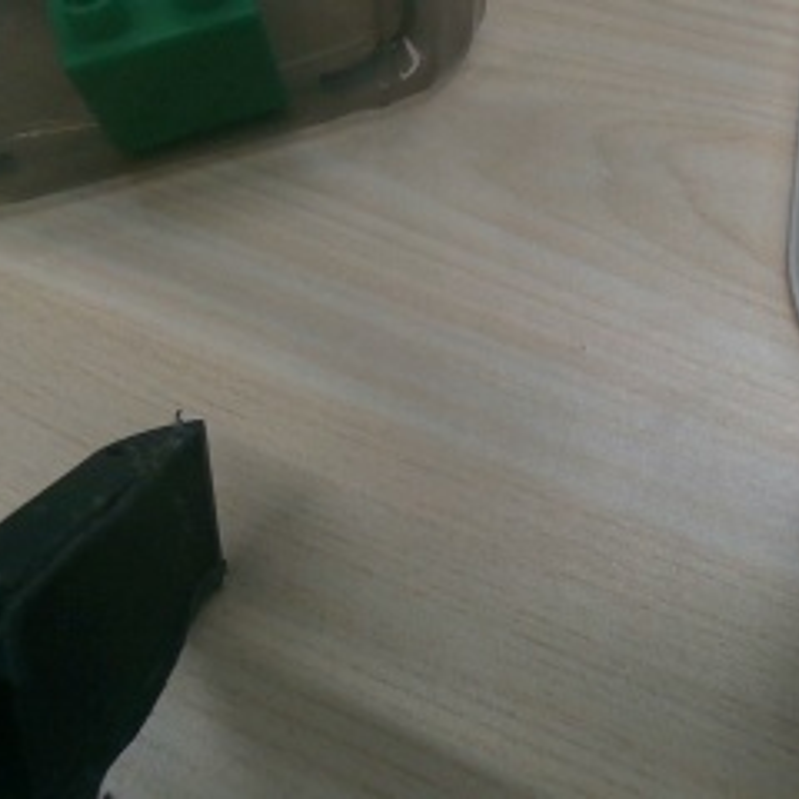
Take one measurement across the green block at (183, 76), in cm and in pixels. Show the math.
Actual size: about 3.2 cm
Opposite edges: (68, 76), (277, 76)
Size in pixels = 277 - 68 = 209 px
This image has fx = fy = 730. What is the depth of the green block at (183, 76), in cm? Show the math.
Distance = focal length * actual size / size in pixels = 730 * 3.2 / 209 = 11.2 cm
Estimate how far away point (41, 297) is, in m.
0.118
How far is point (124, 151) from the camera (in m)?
0.123
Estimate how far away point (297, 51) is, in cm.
14.1
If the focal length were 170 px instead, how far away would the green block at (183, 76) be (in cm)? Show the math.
Distance = focal length * actual size / size in pixels = 170 * 3.2 / 209 = 2.6 cm
